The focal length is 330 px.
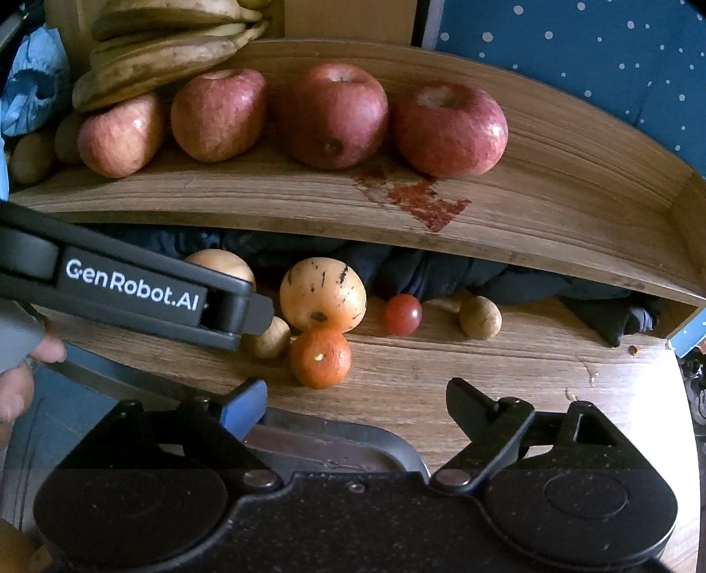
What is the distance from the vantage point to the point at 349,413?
6.91 inches

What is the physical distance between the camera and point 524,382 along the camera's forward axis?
0.191 metres

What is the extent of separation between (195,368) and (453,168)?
7.55 inches

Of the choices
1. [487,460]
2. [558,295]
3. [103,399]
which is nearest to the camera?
[487,460]

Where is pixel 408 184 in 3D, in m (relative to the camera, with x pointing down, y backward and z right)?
(-0.071, -0.185, 0.031)

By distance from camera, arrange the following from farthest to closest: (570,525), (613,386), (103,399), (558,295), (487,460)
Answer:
(558,295)
(613,386)
(103,399)
(487,460)
(570,525)

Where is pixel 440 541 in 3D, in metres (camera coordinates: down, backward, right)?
(0.037, -0.040, 0.013)

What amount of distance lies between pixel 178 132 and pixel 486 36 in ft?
0.695

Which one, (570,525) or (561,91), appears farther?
(561,91)

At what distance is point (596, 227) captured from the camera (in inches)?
7.32

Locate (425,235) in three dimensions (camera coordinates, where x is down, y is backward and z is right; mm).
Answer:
(-35, -166, 35)

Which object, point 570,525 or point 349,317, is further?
point 349,317

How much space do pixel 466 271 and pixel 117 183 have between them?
244mm

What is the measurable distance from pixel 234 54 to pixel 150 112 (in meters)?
0.069

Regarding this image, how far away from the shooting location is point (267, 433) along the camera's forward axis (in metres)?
0.154

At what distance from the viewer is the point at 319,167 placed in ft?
0.589

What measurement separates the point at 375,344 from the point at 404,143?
121 mm

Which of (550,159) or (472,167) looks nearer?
(472,167)

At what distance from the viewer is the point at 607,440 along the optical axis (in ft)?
0.218

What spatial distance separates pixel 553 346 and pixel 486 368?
0.203 feet

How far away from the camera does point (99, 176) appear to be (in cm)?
18.0

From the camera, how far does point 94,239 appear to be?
5.8 centimetres

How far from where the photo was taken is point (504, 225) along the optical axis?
174 millimetres
